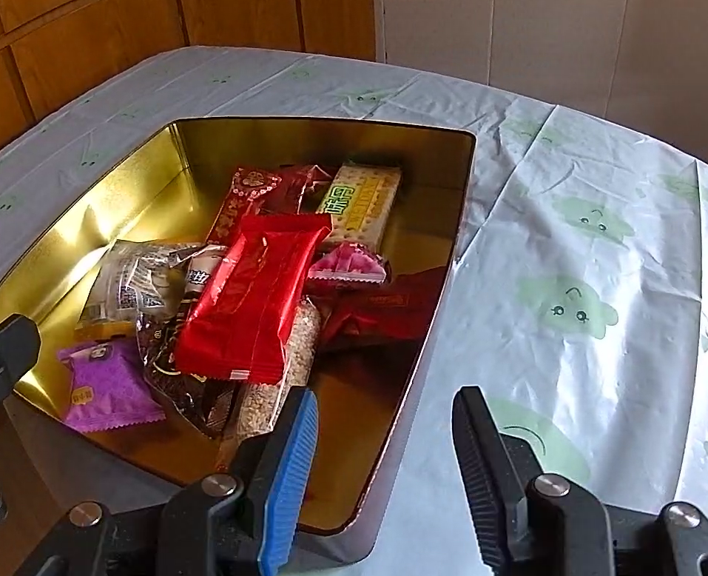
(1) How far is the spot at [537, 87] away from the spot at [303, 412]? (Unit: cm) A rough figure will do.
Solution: They're about 141 centimetres apart.
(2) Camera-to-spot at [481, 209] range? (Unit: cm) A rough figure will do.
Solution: Roughly 32 centimetres from the viewpoint.
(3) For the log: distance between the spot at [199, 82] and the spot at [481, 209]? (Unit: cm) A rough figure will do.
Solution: They're about 47 centimetres apart.
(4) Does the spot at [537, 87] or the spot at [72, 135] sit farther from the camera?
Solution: Probably the spot at [537, 87].
